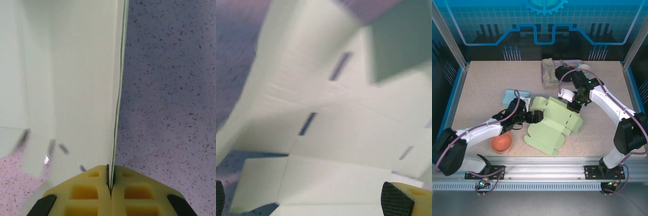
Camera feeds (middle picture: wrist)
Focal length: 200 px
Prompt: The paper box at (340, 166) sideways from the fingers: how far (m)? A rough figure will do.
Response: right: 0.04 m

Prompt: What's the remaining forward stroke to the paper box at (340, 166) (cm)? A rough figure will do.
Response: 9 cm

